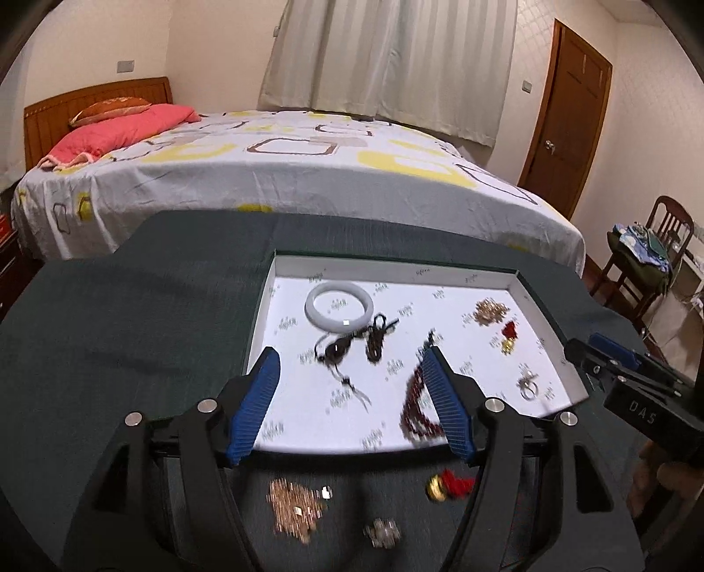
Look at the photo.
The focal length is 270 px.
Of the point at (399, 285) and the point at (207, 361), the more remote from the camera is the point at (399, 285).
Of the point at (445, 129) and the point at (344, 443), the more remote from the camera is the point at (445, 129).
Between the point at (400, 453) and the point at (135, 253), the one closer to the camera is the point at (400, 453).
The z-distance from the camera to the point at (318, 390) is 8.1 in.
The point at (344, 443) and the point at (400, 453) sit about 1.6 in from each other.
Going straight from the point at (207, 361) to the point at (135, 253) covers 9.8 in.
